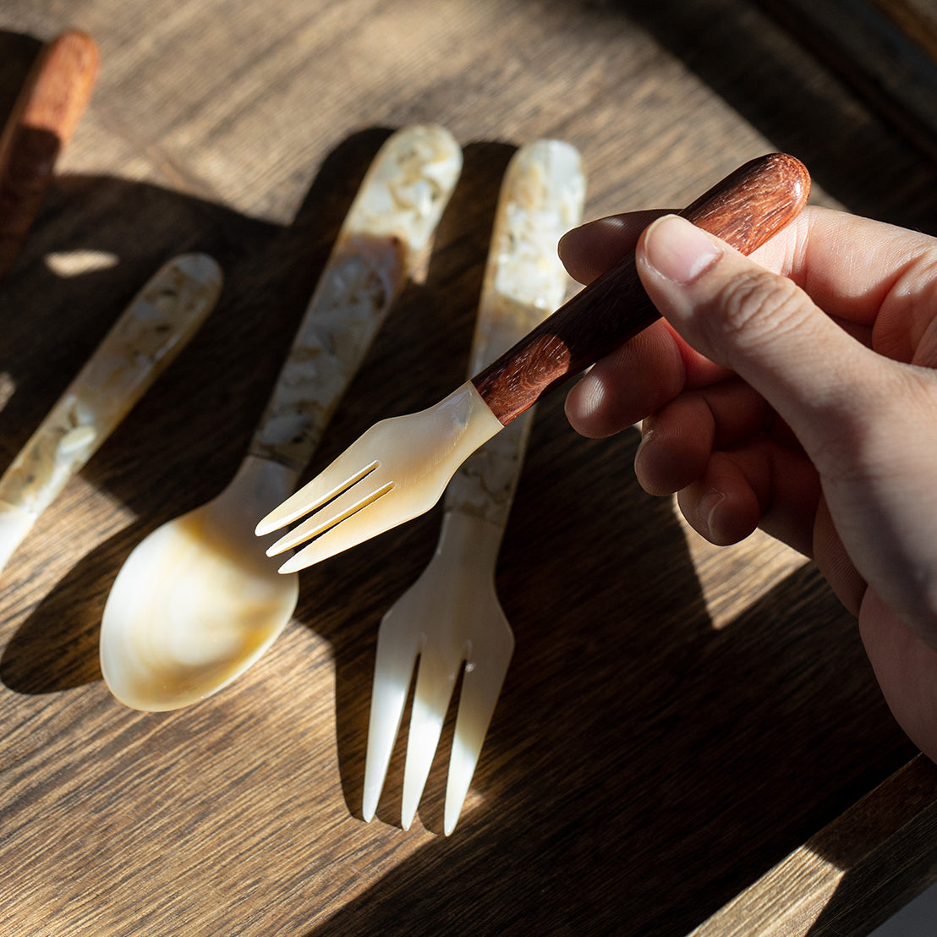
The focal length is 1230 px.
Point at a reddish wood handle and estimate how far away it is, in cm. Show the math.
Pixel: (624, 291)
Edges: (486, 400), (801, 164)
Size in the image = √((801 − 486)² + (400 − 164)²) = 394 px
Real size ≈ 8.2 cm
Distance from the camera = focal length × real size ÷ size in the image = 1230 × 8.2 ÷ 394 = 25.6 cm
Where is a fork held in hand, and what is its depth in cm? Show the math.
Pixel: (512, 382)
Edges: (271, 555), (804, 168)
Size in the image = √((804 − 271)² + (555 − 168)²) = 659 px
Real size ≈ 13.9 cm
Distance from the camera = focal length × real size ÷ size in the image = 1230 × 13.9 ÷ 659 = 25.9 cm
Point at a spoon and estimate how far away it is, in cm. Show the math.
Pixel: (217, 547)
Edges: (142, 706), (442, 130)
Size in the image = √((442 − 142)² + (706 − 130)²) = 649 px
Real size ≈ 16.0 cm
Distance from the camera = focal length × real size ÷ size in the image = 1230 × 16.0 ÷ 649 = 30.3 cm
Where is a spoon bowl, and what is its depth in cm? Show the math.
Pixel: (198, 599)
Edges: (128, 705), (284, 466)
Size in the image = √((284 − 128)² + (705 − 466)²) = 285 px
Real size ≈ 6.9 cm
Distance from the camera = focal length × real size ÷ size in the image = 1230 × 6.9 ÷ 285 = 29.8 cm
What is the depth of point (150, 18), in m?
0.350
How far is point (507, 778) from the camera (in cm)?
29.2
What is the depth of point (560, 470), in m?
0.317
